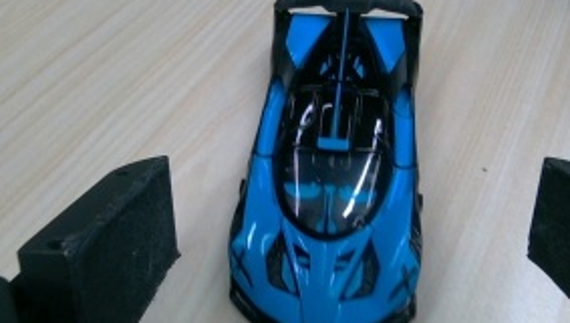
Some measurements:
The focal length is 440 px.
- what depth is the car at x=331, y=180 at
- 16 centimetres
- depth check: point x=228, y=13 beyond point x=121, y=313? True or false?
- true
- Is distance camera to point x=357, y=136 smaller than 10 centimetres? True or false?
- false
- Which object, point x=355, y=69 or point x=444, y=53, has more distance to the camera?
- point x=444, y=53
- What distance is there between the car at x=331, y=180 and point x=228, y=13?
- 14 centimetres
